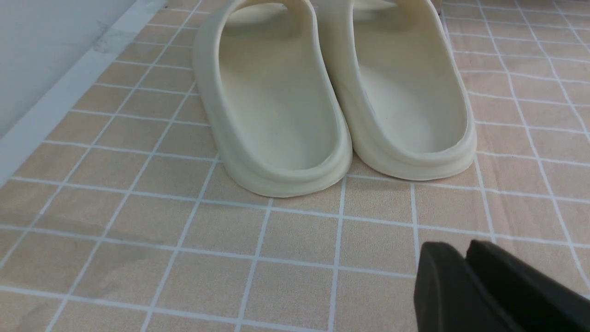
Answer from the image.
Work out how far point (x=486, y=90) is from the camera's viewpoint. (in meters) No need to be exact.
0.38 m
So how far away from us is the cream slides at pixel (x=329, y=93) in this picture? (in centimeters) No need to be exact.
31 cm
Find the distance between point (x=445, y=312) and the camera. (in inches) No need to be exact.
3 in
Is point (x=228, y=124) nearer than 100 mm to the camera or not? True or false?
false
